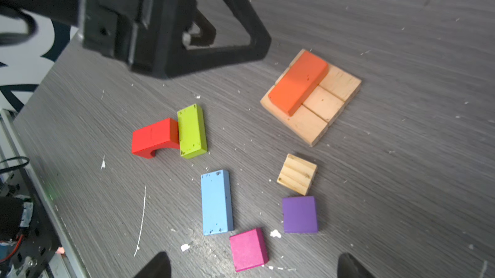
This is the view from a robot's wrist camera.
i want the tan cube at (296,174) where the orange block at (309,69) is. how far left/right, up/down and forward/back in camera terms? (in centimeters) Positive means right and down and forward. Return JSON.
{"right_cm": 1.5, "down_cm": -9.7, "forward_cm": 1.0}
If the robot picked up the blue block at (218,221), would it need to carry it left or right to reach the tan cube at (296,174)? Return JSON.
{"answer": "right"}
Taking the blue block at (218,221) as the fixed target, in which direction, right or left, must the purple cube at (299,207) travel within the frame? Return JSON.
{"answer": "left"}
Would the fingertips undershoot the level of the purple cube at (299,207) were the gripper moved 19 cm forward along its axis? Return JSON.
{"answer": false}
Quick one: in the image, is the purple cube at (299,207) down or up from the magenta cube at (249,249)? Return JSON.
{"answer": "up"}
